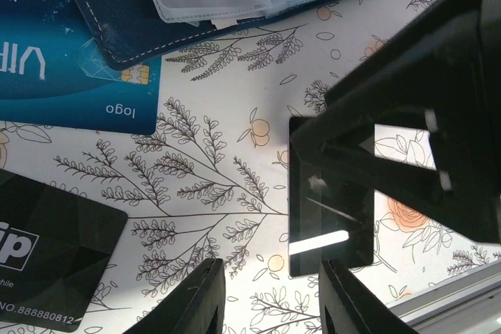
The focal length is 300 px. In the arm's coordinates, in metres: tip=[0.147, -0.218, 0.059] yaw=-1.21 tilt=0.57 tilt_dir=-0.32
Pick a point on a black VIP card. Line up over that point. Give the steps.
Black VIP card: at (34, 261)
Spot straight below the gripper: (231, 236)
Error right in the image: about -0.081 m
Error up in the image: about -0.003 m
Image right, in the arm's axes = (cos(yaw), sin(yaw)) = (cos(-1.21), sin(-1.21)) = (0.353, -0.936)
Image up, in the arm's axes = (-sin(yaw), cos(yaw)) = (0.936, 0.353)
Move = error right * image right + error up * image up = -0.081 * (0.353, -0.936) + (-0.003) * (0.936, 0.353) = (-0.031, 0.075) m
New position = tip + move = (0.147, -0.218) + (-0.031, 0.075) = (0.116, -0.143) m
Length of the move = sqrt((-0.031)^2 + 0.075^2) = 0.081 m
Lined up already (within 0.02 m)? 0.081 >= 0.02, so no
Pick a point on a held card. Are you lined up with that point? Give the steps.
Held card: at (330, 223)
Spot straight below the gripper: (231, 236)
Error right in the image: about 0.055 m
Error up in the image: about 0.003 m
Image right, in the arm's axes = (cos(yaw), sin(yaw)) = (cos(-1.21), sin(-1.21)) = (0.353, -0.936)
Image up, in the arm's axes = (-sin(yaw), cos(yaw)) = (0.936, 0.353)
Move = error right * image right + error up * image up = 0.055 * (0.353, -0.936) + 0.003 * (0.936, 0.353) = (0.022, -0.050) m
New position = tip + move = (0.147, -0.218) + (0.022, -0.050) = (0.169, -0.268) m
Length of the move = sqrt(0.022^2 + (-0.050)^2) = 0.055 m
Lined up (within 0.02 m)? 0.055 >= 0.02, so no
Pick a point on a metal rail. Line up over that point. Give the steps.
Metal rail: at (500, 278)
Spot straight below the gripper: (231, 236)
Error right in the image: about 0.197 m
Error up in the image: about -0.050 m
Image right, in the arm's axes = (cos(yaw), sin(yaw)) = (cos(-1.21), sin(-1.21)) = (0.353, -0.936)
Image up, in the arm's axes = (-sin(yaw), cos(yaw)) = (0.936, 0.353)
Move = error right * image right + error up * image up = 0.197 * (0.353, -0.936) + (-0.050) * (0.936, 0.353) = (0.023, -0.202) m
New position = tip + move = (0.147, -0.218) + (0.023, -0.202) = (0.170, -0.420) m
Length of the move = sqrt(0.023^2 + (-0.202)^2) = 0.203 m
Lined up already (within 0.02 m)? 0.203 >= 0.02, so no
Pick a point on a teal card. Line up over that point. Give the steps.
Teal card: at (55, 69)
Spot straight below the gripper: (231, 236)
Error right in the image: about -0.073 m
Error up in the image: about 0.076 m
Image right, in the arm's axes = (cos(yaw), sin(yaw)) = (cos(-1.21), sin(-1.21)) = (0.353, -0.936)
Image up, in the arm's axes = (-sin(yaw), cos(yaw)) = (0.936, 0.353)
Move = error right * image right + error up * image up = -0.073 * (0.353, -0.936) + 0.076 * (0.936, 0.353) = (0.045, 0.095) m
New position = tip + move = (0.147, -0.218) + (0.045, 0.095) = (0.192, -0.123) m
Length of the move = sqrt(0.045^2 + 0.095^2) = 0.105 m
Lined up already (within 0.02 m)? 0.105 >= 0.02, so no
